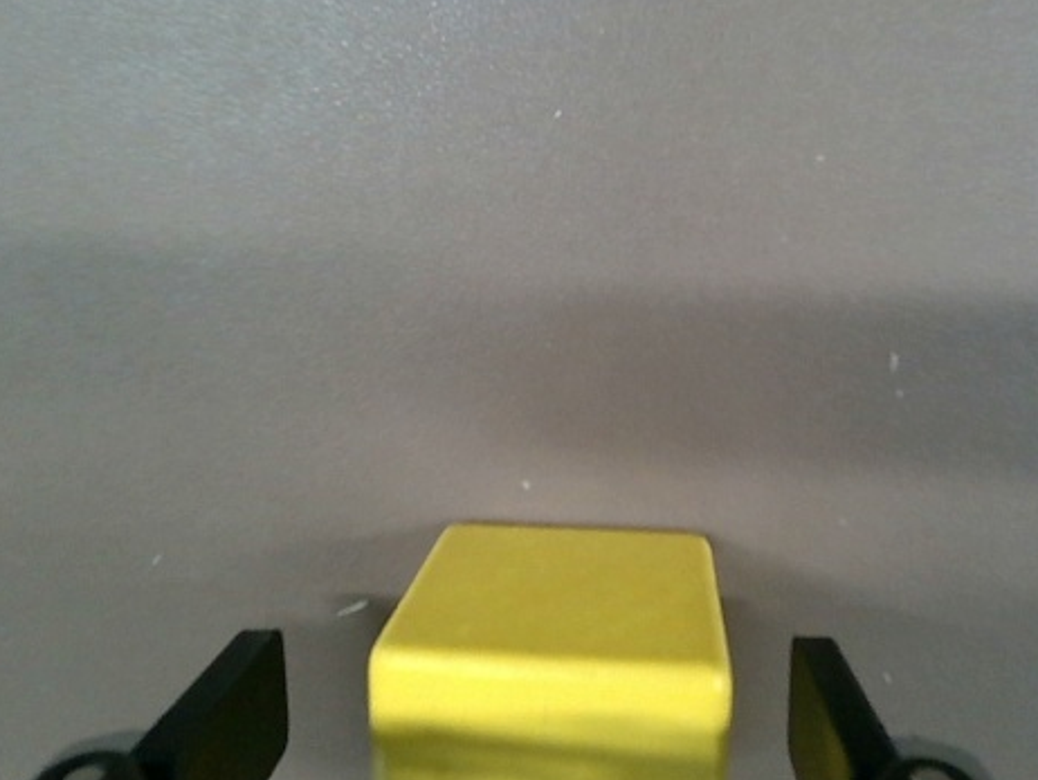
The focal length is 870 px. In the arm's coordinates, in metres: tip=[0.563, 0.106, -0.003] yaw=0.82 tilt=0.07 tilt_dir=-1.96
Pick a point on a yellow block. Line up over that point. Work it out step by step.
Yellow block: pixel (553, 628)
Spot straight below the gripper: (546, 659)
Offset right in the picture ~ 0.006 m
Offset up in the picture ~ 0.025 m
Picture right, in the arm's axes = (cos(yaw), sin(yaw)) = (cos(0.82), sin(0.82)) = (0.682, 0.731)
Picture up, in the arm's axes = (-sin(yaw), cos(yaw)) = (-0.731, 0.682)
Move = offset right * picture right + offset up * picture up = 0.006 * (0.682, 0.731) + 0.025 * (-0.731, 0.682) = (-0.014, 0.021) m
Goal = tip + move = (0.563, 0.106) + (-0.014, 0.021) = (0.549, 0.127) m
Length of the move = sqrt((-0.014)**2 + 0.021**2) = 0.025 m
Lined up before moving (within 0.02 m)? 0.025 >= 0.02, so no
